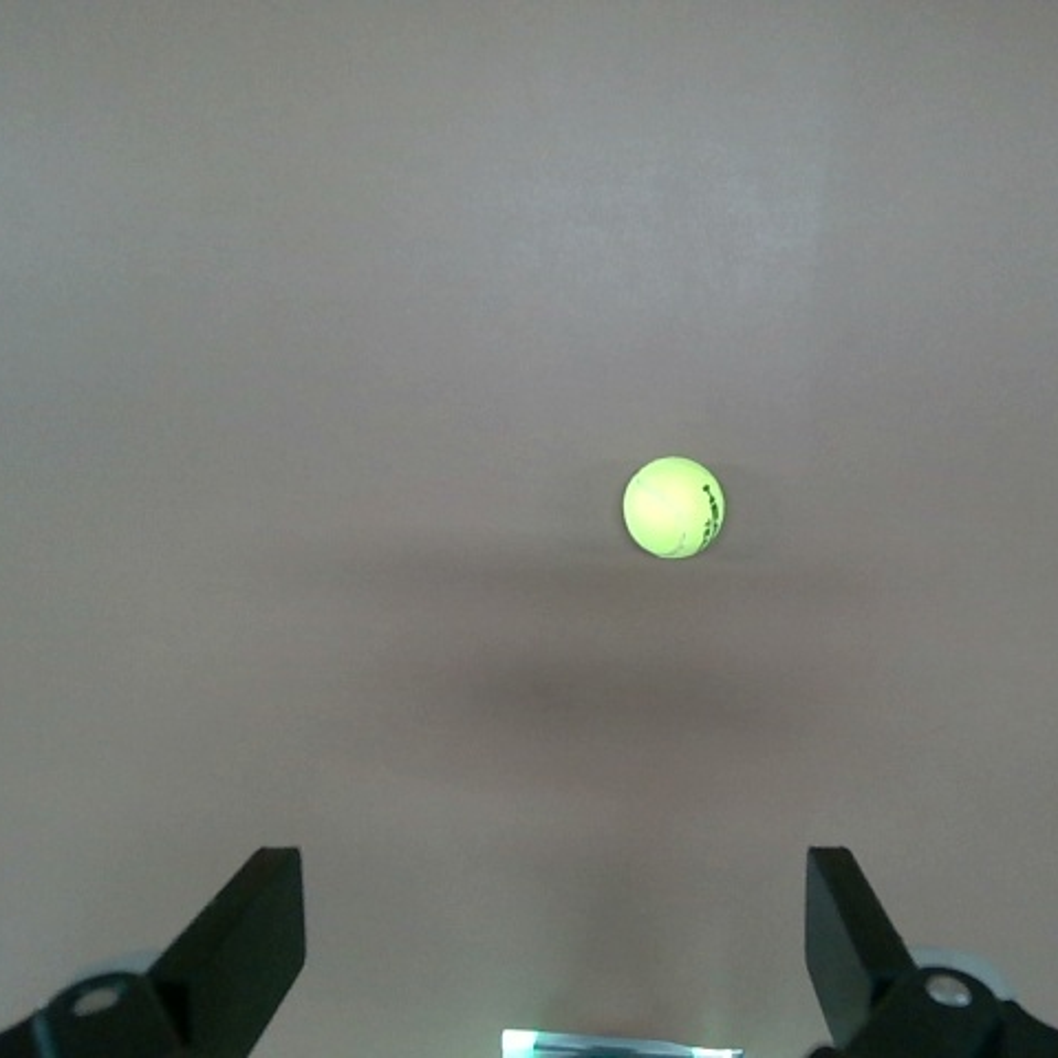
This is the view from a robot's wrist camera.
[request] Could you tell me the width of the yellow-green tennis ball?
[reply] about 6.4 centimeters
